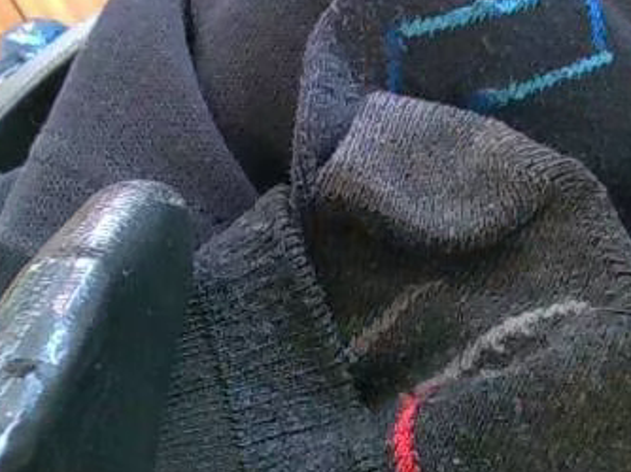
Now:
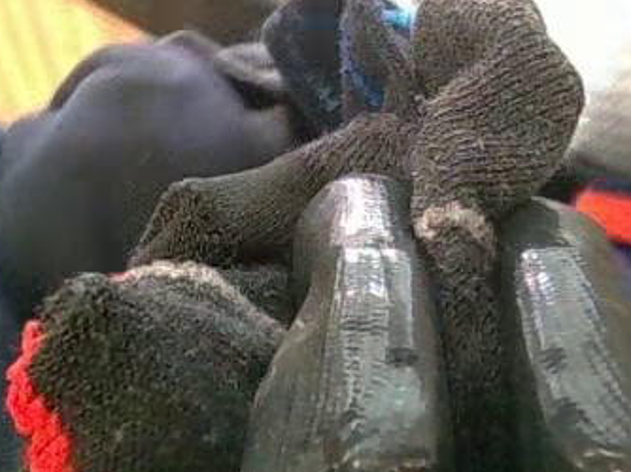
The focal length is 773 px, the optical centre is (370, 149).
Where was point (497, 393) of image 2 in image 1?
on the gripper
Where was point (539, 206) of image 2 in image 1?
on the gripper
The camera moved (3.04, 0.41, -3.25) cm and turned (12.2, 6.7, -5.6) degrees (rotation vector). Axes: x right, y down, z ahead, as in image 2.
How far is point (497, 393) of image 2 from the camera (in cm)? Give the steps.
Same point in image 1: it moves with the camera, so can't triangulate
Estimated depth ≈ 7.0 cm
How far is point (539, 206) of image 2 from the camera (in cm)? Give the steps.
Same point in image 1: it moves with the camera, so can't triangulate
Estimated depth ≈ 8.8 cm
